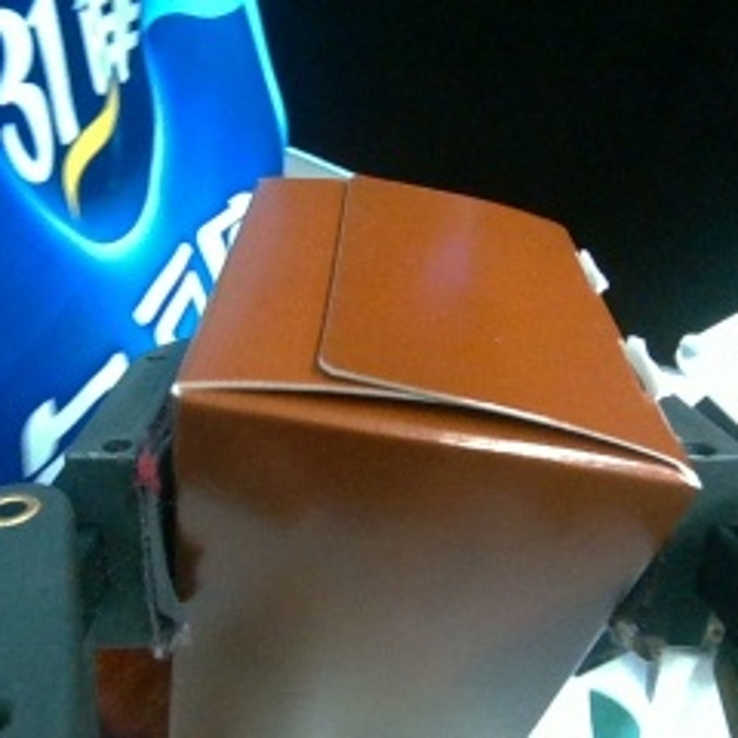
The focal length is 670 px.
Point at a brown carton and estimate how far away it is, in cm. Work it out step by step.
Location: (438, 481)
Edge pixels: (176, 457), (683, 462)
Span in pixels = √((683 - 176)² + (462 - 457)²) = 507 px
Physical span ≈ 5.2 cm
Distance = focal length · physical span / span in pixels = 670 · 5.2 / 507 = 6.9 cm
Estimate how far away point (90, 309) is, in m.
0.120
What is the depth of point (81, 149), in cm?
12.2
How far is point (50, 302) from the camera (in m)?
0.110
